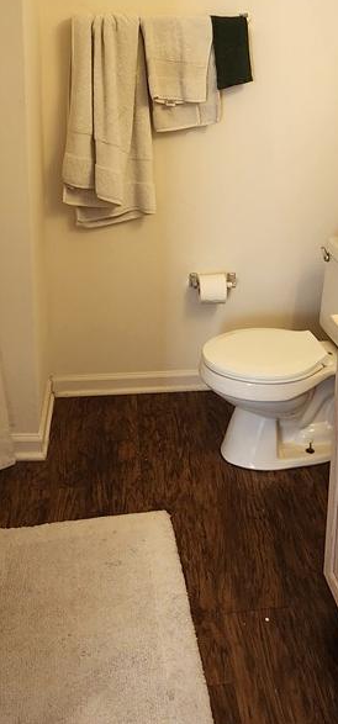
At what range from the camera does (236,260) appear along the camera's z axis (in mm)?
2751

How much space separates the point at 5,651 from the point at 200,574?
511 millimetres

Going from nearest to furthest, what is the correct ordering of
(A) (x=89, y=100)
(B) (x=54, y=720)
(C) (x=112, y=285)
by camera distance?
(B) (x=54, y=720), (A) (x=89, y=100), (C) (x=112, y=285)

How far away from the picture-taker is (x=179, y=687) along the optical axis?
1.74 m

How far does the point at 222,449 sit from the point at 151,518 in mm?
415

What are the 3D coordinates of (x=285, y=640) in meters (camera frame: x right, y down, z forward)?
(0.28, 0.63, 1.84)

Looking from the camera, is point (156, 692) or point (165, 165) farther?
point (165, 165)

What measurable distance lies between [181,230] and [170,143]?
13.5 inches

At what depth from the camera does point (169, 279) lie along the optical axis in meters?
2.75

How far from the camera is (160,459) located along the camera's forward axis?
99.7 inches

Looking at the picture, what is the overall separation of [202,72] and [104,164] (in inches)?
18.8

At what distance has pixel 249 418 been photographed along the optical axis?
8.10 ft

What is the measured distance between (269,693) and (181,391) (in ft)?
4.54

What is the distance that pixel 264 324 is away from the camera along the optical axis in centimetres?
288

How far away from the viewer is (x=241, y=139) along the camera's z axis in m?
2.53

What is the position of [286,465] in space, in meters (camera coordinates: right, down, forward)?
(0.40, 0.32, 2.47)

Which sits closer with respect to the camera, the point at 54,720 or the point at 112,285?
the point at 54,720

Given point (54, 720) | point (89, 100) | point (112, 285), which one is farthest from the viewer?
point (112, 285)

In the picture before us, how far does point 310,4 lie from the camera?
7.62 ft

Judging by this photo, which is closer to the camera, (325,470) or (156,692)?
(156,692)

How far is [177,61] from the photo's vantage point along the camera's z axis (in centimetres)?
228

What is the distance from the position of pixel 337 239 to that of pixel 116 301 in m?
0.89

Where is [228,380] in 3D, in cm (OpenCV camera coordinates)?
(19, 4, 223)
